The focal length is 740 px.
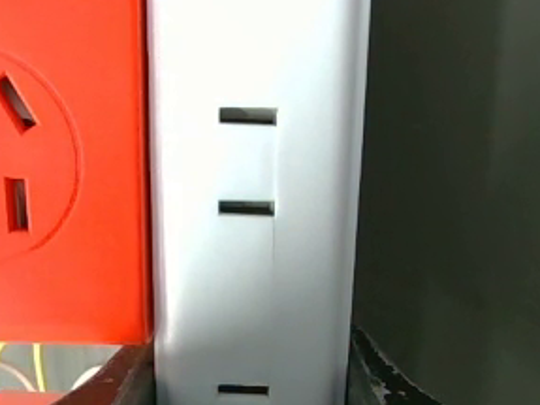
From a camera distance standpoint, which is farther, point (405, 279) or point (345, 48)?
point (405, 279)

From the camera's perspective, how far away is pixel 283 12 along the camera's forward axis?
9.9cm

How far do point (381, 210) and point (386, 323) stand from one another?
2.6 centimetres

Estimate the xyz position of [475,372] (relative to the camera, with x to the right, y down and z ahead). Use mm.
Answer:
(41, 34, 147)

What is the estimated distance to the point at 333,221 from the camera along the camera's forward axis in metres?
0.105

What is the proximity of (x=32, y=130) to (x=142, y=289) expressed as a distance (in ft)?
0.092

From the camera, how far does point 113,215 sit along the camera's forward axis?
0.108 metres

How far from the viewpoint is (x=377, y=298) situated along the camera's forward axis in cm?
17.0

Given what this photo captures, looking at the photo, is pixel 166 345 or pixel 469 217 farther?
pixel 469 217

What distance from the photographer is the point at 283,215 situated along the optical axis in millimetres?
105

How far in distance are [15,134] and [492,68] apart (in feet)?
0.275

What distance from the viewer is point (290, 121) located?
0.334 ft

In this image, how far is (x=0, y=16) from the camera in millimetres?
100

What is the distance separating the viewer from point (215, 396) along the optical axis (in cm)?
11.3

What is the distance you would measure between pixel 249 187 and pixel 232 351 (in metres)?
0.025

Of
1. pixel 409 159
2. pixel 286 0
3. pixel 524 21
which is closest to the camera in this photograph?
pixel 286 0

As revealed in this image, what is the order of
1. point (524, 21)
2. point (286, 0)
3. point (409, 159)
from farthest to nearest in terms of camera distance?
point (409, 159) > point (524, 21) > point (286, 0)

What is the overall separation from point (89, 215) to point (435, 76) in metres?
0.076

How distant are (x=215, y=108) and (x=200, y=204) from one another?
0.014m

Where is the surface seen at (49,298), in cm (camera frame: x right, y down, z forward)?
(-3.3, 1.4, 11.0)

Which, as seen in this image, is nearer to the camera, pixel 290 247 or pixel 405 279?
pixel 290 247

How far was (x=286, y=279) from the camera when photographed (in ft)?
0.353

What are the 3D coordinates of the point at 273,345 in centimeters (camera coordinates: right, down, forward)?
(0.1, 2.2, 11.0)
